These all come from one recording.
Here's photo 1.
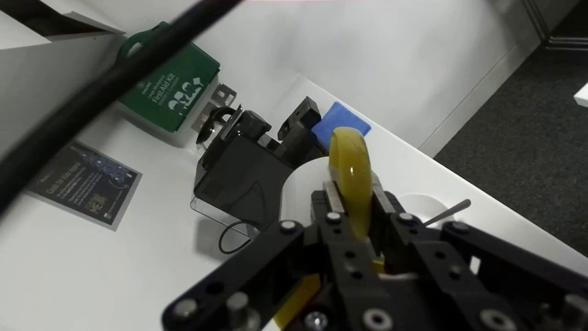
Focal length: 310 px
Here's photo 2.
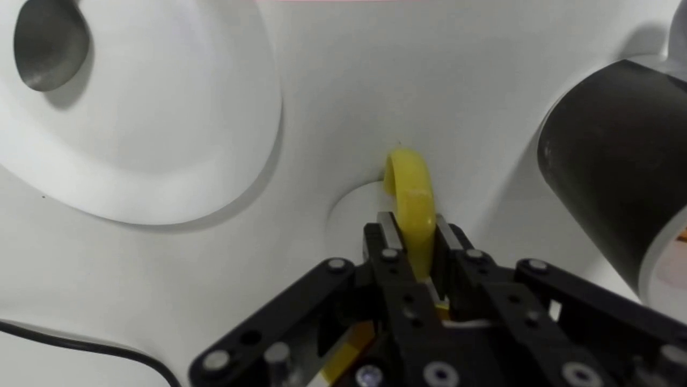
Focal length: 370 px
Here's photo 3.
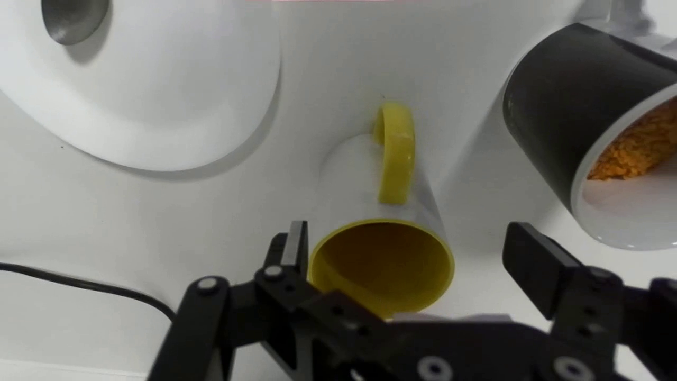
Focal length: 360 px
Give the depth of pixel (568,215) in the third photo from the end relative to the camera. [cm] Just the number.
111.2

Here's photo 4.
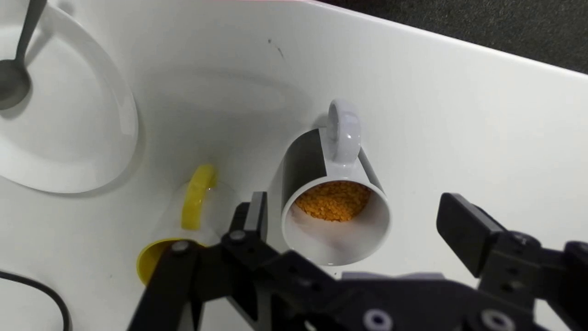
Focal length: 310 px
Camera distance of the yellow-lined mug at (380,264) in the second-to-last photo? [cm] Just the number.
24.2

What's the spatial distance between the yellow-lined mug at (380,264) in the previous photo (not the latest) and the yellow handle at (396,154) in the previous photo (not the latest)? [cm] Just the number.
9.5

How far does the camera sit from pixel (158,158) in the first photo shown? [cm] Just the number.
117.6

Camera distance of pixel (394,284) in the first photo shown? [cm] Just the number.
9.5

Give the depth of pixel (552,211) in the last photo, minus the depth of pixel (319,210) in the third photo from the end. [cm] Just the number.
12.3

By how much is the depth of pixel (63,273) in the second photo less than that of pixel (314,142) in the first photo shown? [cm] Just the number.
56.4

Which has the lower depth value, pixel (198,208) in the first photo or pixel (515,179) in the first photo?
pixel (198,208) in the first photo

